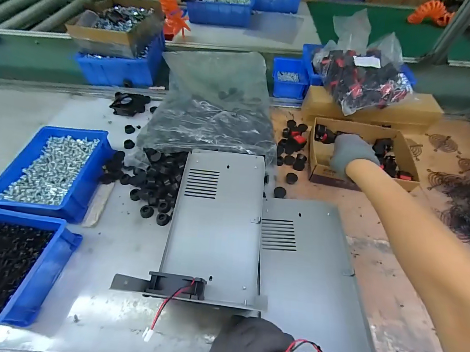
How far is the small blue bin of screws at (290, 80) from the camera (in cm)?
71.7
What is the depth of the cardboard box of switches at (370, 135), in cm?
52.2
